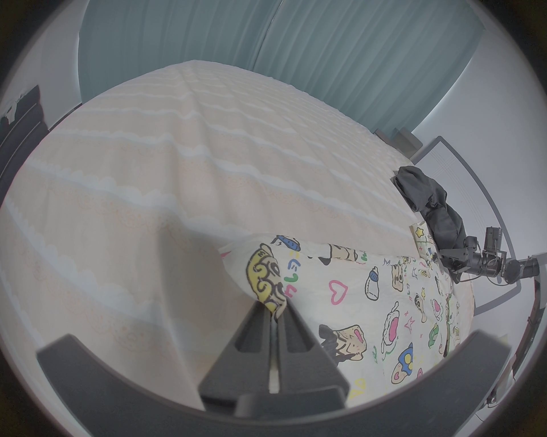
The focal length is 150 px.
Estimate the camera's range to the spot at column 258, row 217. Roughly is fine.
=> Around 5in.
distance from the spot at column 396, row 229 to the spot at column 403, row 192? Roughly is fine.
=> The distance is about 9in.
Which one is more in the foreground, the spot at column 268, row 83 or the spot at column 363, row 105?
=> The spot at column 268, row 83 is nearer the lens.
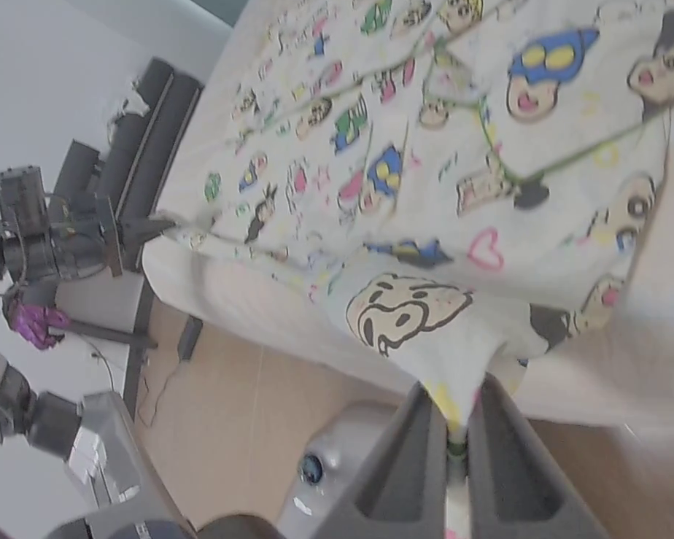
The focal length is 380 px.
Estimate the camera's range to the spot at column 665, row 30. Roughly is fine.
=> Around 4in.
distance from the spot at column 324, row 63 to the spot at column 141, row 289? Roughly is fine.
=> The distance is about 92in.
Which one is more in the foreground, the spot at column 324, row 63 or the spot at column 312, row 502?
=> The spot at column 324, row 63 is nearer the lens.
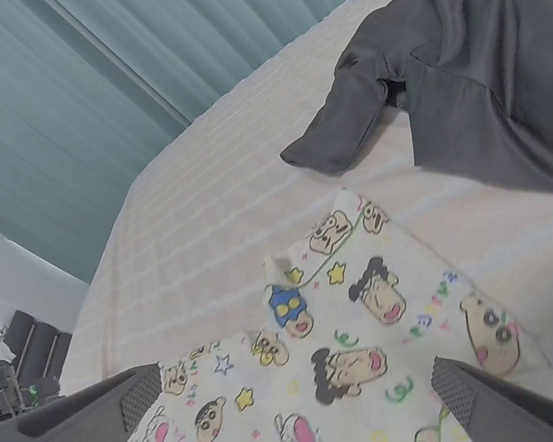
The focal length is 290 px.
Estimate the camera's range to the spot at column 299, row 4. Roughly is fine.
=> Around 43in.
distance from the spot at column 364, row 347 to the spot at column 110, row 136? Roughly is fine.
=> The distance is about 64in.
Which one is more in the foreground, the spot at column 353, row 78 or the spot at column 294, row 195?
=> The spot at column 353, row 78 is nearer the lens.
